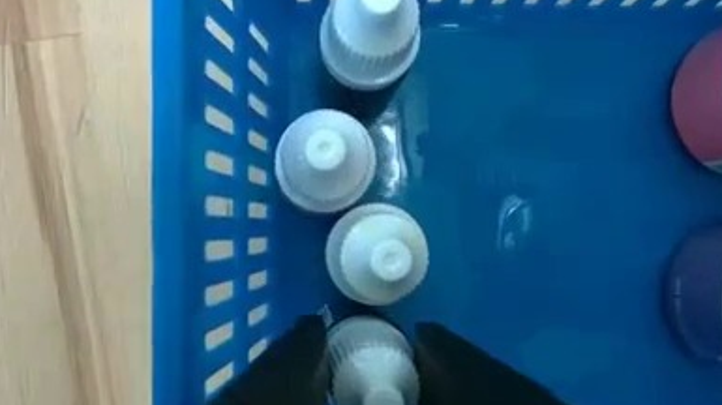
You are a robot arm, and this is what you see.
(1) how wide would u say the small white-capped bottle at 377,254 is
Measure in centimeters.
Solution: ~1.6 centimeters.
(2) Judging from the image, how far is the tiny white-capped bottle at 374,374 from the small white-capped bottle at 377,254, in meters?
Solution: ~0.019 meters.
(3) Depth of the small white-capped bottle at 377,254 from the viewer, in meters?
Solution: ~0.095 meters.
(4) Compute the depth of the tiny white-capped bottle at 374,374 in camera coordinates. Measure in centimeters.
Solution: ~9.5 centimeters.
